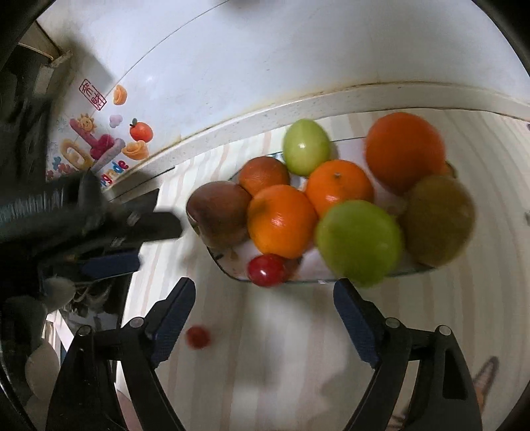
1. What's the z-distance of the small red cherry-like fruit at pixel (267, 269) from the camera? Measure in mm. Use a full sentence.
The small red cherry-like fruit at pixel (267, 269) sits 149 mm from the camera.
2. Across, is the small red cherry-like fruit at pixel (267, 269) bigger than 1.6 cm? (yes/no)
yes
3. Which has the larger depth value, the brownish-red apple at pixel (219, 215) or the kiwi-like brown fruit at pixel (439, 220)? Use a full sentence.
Comparing the brownish-red apple at pixel (219, 215) with the kiwi-like brown fruit at pixel (439, 220), the object at greater depth is the brownish-red apple.
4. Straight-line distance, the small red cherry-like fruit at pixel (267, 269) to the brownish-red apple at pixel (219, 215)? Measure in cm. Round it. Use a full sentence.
The small red cherry-like fruit at pixel (267, 269) and the brownish-red apple at pixel (219, 215) sit about 6 cm from each other.
